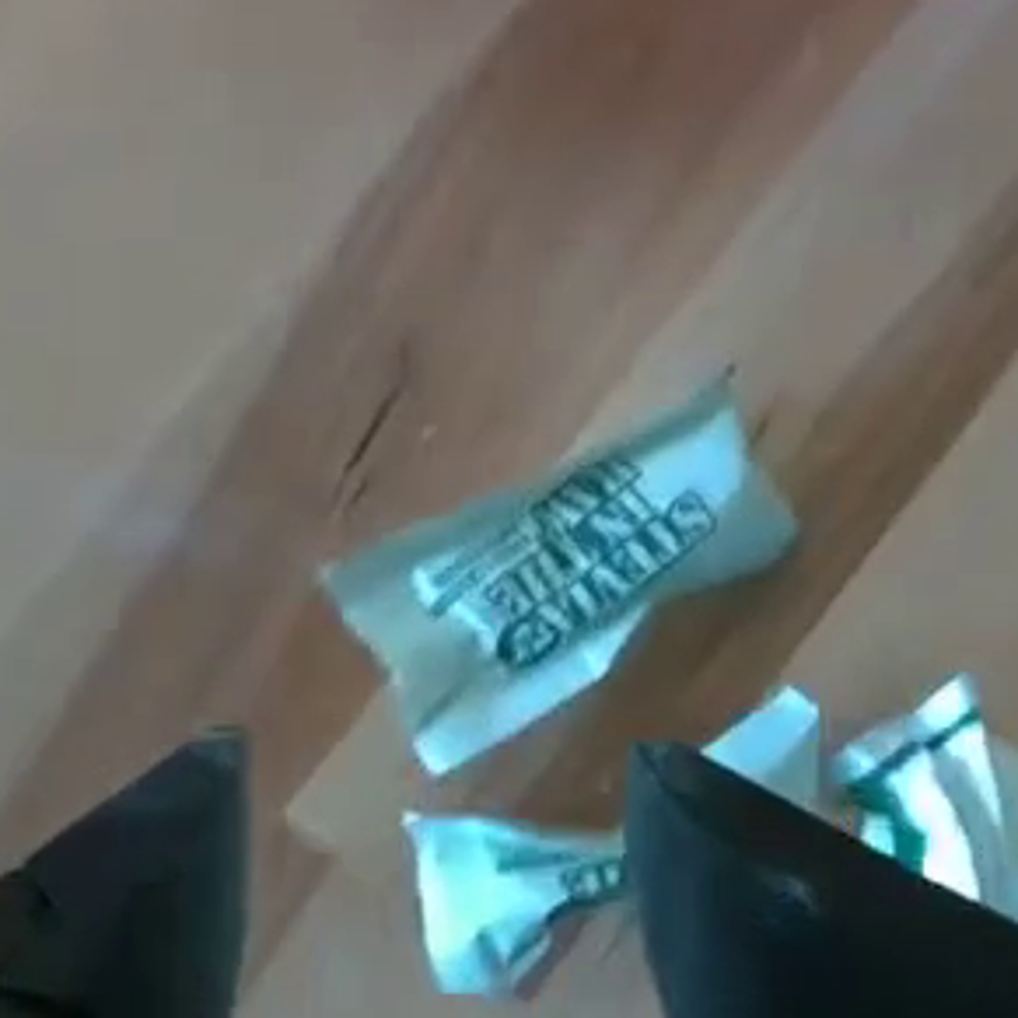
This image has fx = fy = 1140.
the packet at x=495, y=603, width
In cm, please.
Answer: 2.7
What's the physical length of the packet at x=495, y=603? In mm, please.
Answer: 59
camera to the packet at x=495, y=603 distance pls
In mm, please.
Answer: 147
